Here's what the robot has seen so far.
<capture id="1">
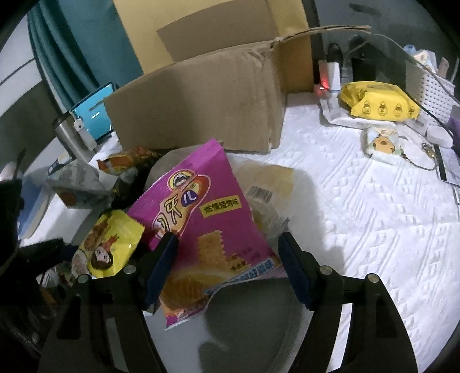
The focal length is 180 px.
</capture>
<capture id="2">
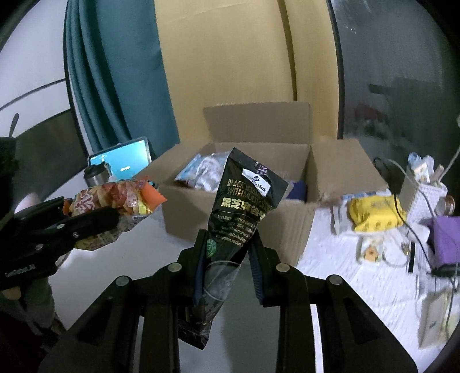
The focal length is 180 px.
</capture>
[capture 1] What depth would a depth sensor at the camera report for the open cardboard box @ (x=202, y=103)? About 0.176 metres
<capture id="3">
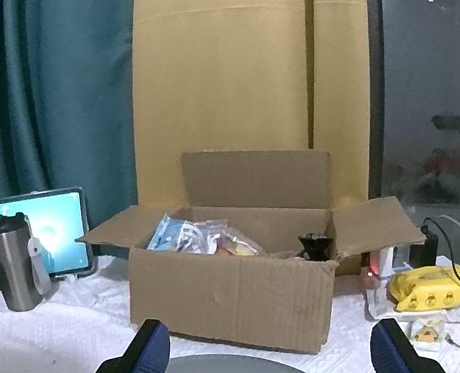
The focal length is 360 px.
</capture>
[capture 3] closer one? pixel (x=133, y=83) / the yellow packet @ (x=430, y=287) The yellow packet @ (x=430, y=287)
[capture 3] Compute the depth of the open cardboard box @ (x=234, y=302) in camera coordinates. About 0.422 metres
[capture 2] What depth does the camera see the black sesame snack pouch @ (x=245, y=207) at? About 0.108 metres
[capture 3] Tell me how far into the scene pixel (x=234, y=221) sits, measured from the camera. About 0.664 metres
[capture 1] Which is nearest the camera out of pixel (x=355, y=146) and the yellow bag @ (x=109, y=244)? The yellow bag @ (x=109, y=244)
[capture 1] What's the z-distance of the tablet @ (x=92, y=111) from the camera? About 0.412 metres
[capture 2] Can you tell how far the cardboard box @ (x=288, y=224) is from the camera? About 0.238 metres
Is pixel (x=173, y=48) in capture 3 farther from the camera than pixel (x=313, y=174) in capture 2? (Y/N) Y
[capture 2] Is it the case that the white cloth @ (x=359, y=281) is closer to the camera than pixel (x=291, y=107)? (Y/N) Y
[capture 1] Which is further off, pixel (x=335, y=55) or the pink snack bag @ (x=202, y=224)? Pixel (x=335, y=55)
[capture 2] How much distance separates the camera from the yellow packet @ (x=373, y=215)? About 0.245 metres
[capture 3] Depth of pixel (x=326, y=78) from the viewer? About 0.534 metres
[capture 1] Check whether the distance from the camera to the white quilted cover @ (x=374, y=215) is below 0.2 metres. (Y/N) Y
